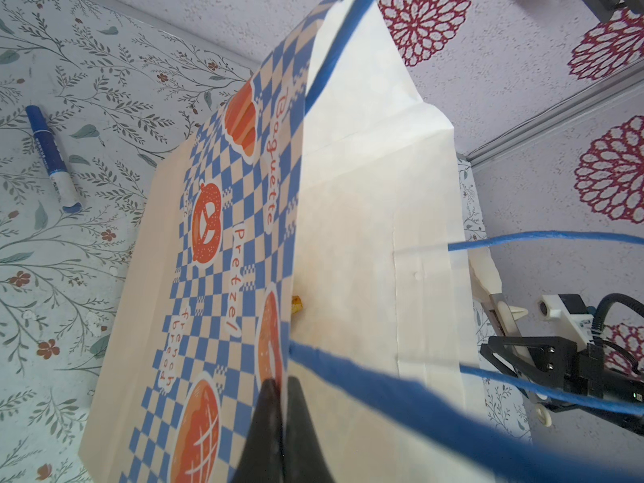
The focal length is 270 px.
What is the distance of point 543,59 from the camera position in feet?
1.972

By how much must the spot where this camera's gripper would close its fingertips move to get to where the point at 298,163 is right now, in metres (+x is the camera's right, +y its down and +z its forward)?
(0.006, -0.076, 0.000)

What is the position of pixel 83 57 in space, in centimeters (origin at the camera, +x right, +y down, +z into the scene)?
(-33.1, -24.0, 32.8)

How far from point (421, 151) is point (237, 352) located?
0.251 meters

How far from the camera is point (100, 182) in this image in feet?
0.999

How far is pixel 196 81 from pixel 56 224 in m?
0.291

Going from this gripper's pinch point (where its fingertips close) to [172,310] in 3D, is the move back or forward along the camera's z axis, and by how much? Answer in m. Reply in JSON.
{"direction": "forward", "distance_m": 0.075}

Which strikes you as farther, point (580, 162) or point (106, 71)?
point (580, 162)

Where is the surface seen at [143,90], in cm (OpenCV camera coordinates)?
(-26.4, -21.0, 36.5)

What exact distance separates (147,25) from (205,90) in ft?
0.419

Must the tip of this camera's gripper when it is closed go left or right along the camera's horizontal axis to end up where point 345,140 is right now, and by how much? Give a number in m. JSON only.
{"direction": "right", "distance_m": 0.033}

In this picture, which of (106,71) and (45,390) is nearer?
(45,390)

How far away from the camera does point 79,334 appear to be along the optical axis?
260 mm

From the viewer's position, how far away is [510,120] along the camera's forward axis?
0.762m

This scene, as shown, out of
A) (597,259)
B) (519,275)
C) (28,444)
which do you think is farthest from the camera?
(519,275)

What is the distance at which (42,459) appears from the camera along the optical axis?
22.4 centimetres

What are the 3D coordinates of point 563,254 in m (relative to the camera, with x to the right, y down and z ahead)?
(0.547, 0.028, 0.711)

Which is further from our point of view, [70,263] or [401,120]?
[70,263]

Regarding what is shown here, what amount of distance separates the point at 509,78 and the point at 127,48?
0.740m

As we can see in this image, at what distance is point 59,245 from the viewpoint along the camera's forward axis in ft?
0.876

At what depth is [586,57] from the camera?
60.6cm

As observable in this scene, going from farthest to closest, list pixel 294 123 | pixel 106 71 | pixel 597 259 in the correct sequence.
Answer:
pixel 597 259, pixel 106 71, pixel 294 123

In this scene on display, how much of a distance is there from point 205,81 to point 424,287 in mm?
439

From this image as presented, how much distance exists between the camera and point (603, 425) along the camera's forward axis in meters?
0.623

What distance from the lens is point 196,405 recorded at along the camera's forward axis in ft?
0.401

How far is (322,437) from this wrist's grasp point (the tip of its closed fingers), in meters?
0.160

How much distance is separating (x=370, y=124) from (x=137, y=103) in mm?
344
